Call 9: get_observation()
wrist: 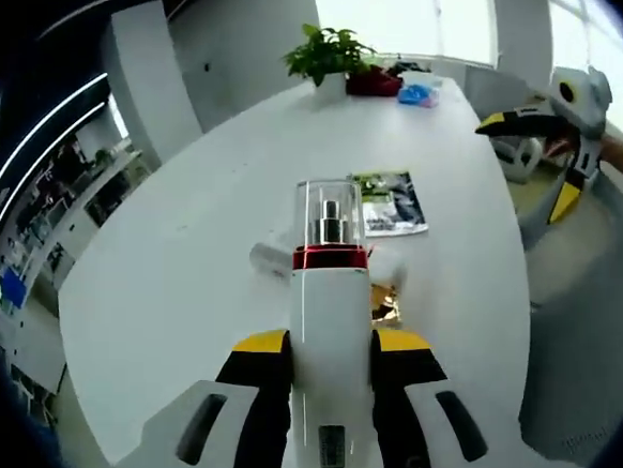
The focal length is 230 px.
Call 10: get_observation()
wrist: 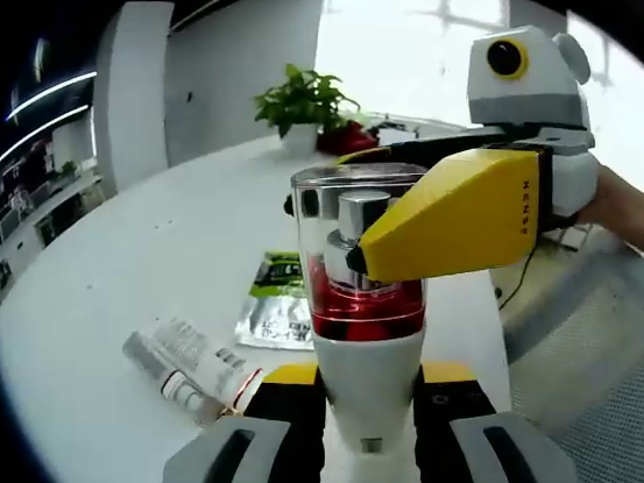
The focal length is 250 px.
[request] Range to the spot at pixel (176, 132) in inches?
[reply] 98.1 inches.
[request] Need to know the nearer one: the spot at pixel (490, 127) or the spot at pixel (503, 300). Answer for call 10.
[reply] The spot at pixel (490, 127).
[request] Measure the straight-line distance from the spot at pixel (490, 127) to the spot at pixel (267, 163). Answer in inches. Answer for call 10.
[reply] Estimated: 31.2 inches.
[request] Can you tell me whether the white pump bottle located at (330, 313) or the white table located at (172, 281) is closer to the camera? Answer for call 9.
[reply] Should be the white pump bottle.
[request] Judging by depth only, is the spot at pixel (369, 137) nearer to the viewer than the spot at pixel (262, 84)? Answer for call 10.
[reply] Yes
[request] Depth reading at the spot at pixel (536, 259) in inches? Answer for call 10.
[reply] It's about 59.0 inches away.
